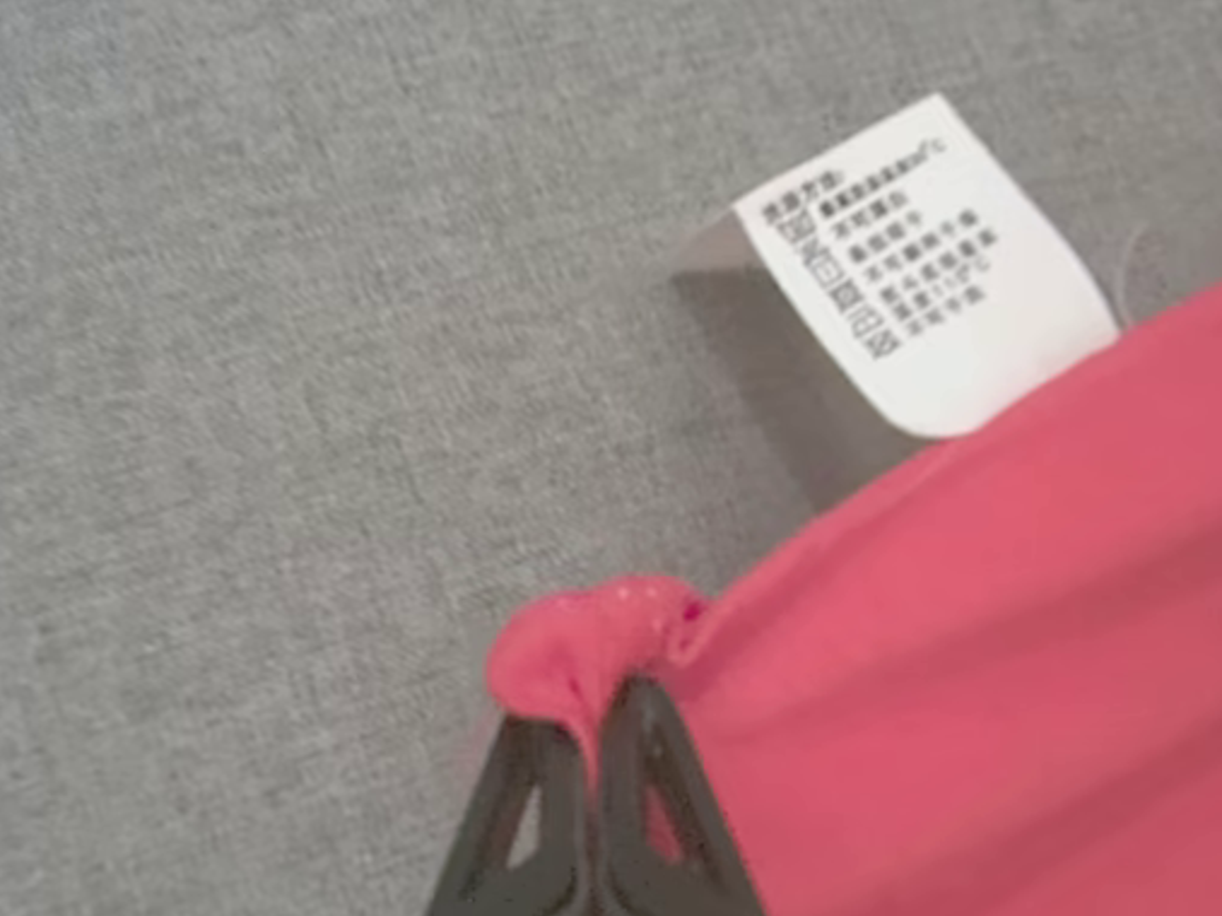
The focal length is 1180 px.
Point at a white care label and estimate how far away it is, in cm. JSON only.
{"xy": [929, 271], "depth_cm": 12.4}
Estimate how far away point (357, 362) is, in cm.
14.8
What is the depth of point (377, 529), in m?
0.146
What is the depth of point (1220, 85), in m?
0.176
